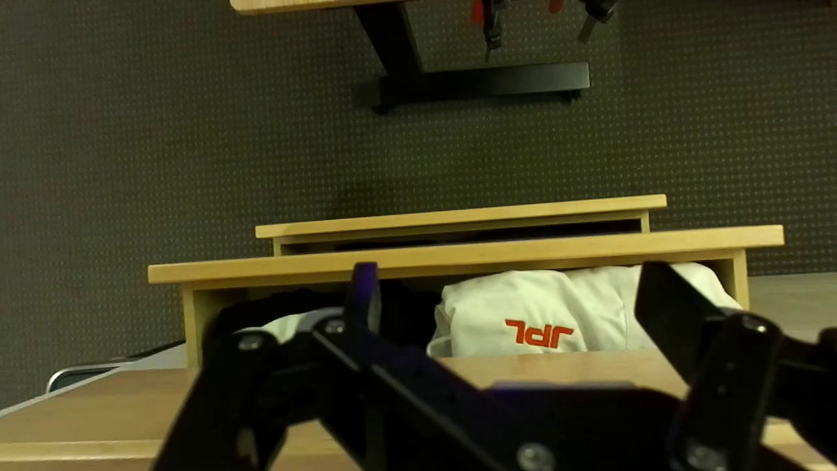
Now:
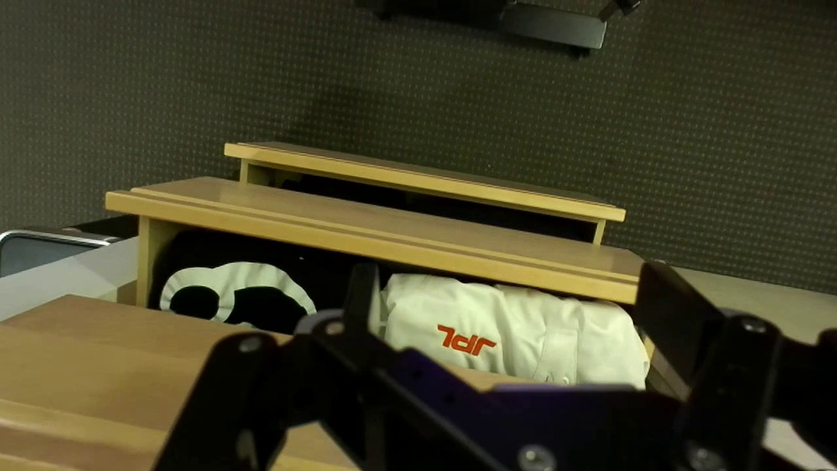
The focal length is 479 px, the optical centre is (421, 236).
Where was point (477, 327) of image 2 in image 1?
[547, 315]
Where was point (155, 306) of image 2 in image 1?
hidden
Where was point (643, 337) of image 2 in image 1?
[733, 295]
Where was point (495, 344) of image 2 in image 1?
[573, 330]
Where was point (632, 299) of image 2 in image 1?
[706, 246]
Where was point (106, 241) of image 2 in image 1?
[153, 359]
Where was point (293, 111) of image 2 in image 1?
[315, 215]
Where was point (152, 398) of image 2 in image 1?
hidden
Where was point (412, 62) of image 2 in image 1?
[417, 144]
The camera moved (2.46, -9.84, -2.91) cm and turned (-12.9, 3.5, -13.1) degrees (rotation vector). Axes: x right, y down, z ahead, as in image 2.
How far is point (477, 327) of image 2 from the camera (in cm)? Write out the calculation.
In image 1: (547, 315)
Lens distortion: small
With the camera's turn undone = (547, 315) rotated by (12.9, -3.5, 13.1) degrees = (506, 229)
Disparity in y = 229 - 327 = -98 px
Pixels from centre = 229 - 236 = -7 px
Depth = (focal length * move down - pixels from centre * move ahead) / disparity = (479 * (-9.84) - (-7) * (-2.91)) / (-98) = (-4713.36 - 20.37) / (-98) = -4733.73 / (-98) = 48.3 cm
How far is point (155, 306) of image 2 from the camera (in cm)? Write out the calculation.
In image 1: hidden, so can't triangulate
Depth by eye ~ 55.4 cm
